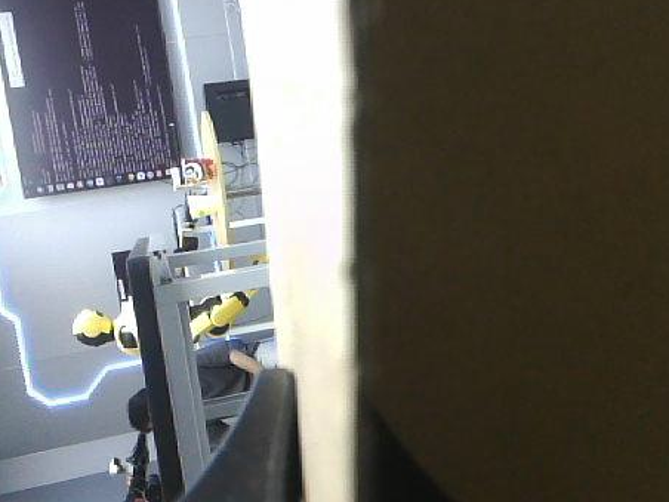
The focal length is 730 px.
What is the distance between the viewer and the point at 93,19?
467.8cm

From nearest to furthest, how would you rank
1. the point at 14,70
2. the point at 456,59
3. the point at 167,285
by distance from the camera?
the point at 456,59 < the point at 167,285 < the point at 14,70

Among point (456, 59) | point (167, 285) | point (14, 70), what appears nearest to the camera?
point (456, 59)

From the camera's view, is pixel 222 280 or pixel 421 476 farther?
pixel 222 280

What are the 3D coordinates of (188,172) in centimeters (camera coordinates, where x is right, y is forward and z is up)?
(-69.1, 343.2, 37.3)

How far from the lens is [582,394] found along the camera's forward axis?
0.095m

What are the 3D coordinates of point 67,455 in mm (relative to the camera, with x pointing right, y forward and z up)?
(-1891, 5177, -1446)

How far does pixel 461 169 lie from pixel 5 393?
5567 mm

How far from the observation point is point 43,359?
504.1 centimetres

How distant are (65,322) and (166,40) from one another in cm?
204.0

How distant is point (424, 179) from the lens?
87mm

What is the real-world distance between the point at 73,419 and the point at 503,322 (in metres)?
5.516

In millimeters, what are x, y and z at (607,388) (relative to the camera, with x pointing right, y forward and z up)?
(34, 95, -17)

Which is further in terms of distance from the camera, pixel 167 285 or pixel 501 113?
pixel 167 285

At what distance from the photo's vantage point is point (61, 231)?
4908 mm

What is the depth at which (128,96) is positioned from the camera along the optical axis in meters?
4.795

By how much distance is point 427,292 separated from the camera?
0.091m

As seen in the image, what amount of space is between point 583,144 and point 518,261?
1.6 centimetres

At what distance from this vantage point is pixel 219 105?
3.990 metres

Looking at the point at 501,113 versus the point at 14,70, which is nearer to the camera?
the point at 501,113

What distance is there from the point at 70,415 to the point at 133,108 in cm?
219.6

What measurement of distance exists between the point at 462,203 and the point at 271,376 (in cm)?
4.3

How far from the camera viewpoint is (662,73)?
0.085 meters
